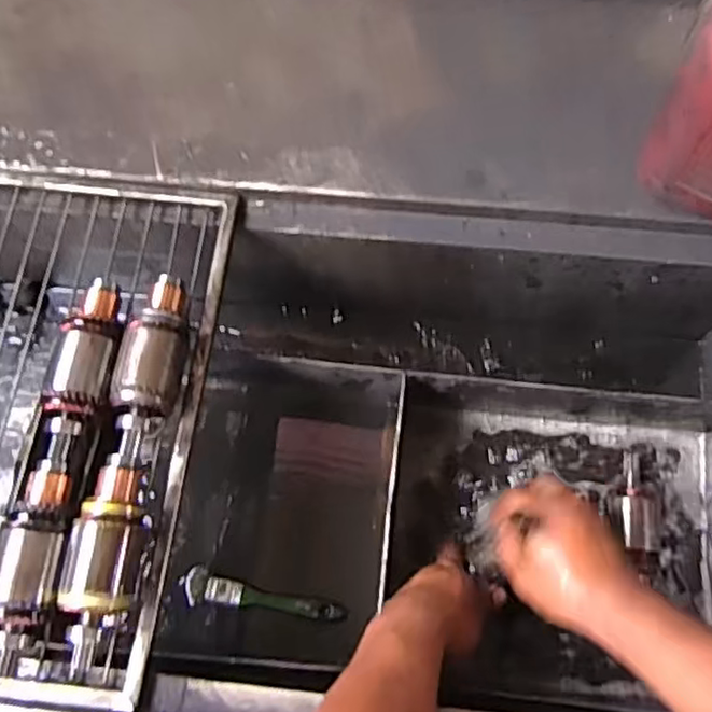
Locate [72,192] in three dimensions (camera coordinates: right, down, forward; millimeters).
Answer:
(-267, -155, 683)

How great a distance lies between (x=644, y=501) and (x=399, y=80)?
475mm

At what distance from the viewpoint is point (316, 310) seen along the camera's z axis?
32.81 inches

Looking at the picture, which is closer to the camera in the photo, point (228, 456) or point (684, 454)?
point (684, 454)

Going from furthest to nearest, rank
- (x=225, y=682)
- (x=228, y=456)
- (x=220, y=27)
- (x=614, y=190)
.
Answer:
(x=228, y=456) > (x=220, y=27) > (x=614, y=190) > (x=225, y=682)

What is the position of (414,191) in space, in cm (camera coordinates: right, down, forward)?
(5.3, -15.1, 65.1)

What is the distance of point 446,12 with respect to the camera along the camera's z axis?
695 mm

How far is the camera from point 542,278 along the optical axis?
2.286ft

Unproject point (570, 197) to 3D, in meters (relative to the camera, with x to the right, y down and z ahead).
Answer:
(0.194, -0.143, 0.637)

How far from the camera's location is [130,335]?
0.59m

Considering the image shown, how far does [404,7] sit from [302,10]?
0.10m

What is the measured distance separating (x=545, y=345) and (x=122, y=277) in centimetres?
46.3

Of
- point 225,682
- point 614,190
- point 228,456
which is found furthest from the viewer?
point 228,456

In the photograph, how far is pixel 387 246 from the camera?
67.7cm

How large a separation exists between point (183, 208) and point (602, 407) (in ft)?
1.58

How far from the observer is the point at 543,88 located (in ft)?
2.23

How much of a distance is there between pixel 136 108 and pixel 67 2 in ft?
0.50

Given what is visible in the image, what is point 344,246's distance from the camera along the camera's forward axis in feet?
2.26

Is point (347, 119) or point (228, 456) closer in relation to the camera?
point (347, 119)

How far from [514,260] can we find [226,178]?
278mm

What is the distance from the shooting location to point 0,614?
51.6cm

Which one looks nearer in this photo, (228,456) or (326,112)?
(326,112)

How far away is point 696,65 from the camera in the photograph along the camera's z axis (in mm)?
473
